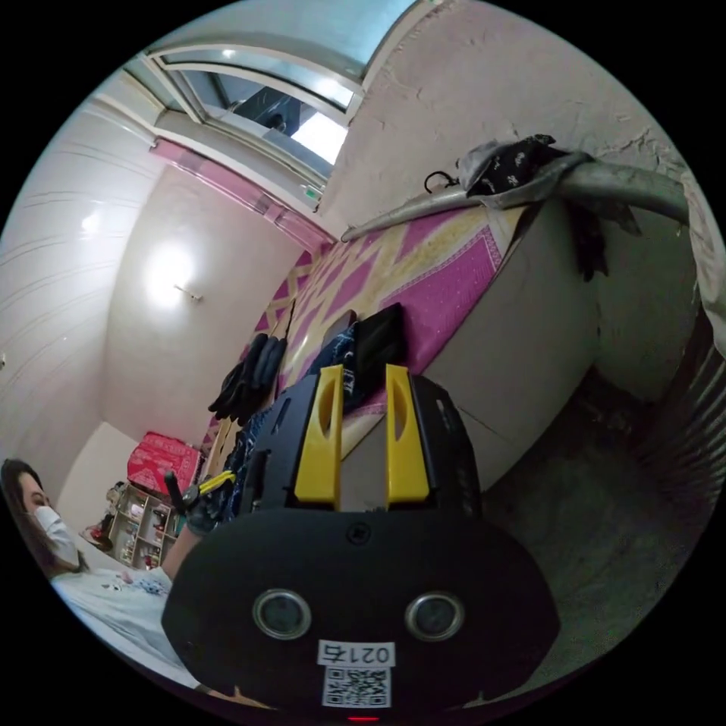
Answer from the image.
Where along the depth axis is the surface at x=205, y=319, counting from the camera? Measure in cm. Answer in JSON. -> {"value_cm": 209.0}
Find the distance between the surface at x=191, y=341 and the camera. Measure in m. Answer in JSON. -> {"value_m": 2.143}
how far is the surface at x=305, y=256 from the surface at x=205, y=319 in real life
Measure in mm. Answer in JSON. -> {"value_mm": 1356}
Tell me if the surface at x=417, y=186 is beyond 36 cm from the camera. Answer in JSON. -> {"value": true}
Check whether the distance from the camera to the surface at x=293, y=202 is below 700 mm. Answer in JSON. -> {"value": false}
